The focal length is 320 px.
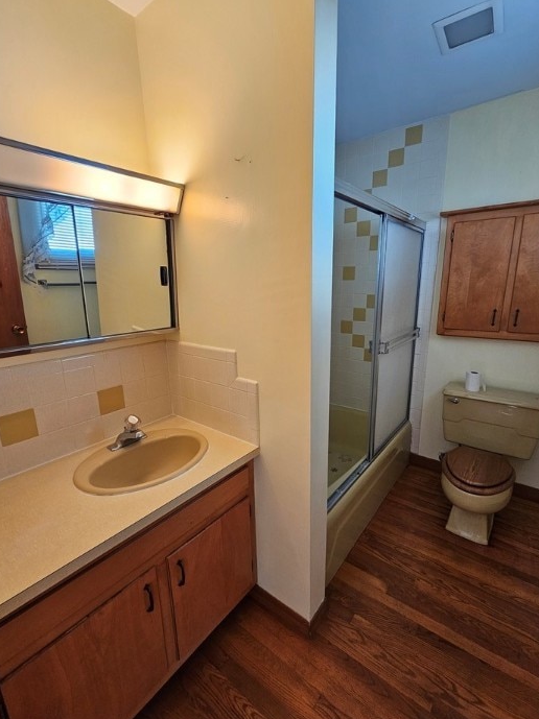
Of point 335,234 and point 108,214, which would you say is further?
point 335,234

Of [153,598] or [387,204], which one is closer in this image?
[153,598]

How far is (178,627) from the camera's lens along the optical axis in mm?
1117

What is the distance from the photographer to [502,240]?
190 cm

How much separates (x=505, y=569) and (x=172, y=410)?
1.89 metres

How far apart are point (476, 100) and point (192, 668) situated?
3.14m

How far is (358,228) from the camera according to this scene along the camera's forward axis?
2.07 m

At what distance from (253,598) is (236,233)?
1612 millimetres

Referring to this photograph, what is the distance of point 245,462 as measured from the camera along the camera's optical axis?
4.23 ft

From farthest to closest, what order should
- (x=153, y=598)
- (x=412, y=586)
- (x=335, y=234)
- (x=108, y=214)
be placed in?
(x=335, y=234) → (x=412, y=586) → (x=108, y=214) → (x=153, y=598)

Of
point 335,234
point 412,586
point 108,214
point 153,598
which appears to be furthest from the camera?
point 335,234

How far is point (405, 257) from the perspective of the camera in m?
2.01

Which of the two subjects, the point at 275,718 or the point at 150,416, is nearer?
the point at 275,718

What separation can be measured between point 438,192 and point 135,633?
2685 mm

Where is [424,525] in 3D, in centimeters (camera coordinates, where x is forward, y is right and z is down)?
(192, 94, 101)

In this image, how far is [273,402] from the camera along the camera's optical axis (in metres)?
1.22

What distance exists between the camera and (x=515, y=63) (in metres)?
1.52

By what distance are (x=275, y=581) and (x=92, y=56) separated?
2201 mm

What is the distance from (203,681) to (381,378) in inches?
64.4

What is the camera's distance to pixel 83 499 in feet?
3.37

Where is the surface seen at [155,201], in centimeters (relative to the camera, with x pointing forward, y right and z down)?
(130, -45, -62)

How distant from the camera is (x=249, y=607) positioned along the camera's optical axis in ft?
4.83

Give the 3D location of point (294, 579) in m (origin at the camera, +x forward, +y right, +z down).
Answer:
(1.33, 0.10, 0.92)
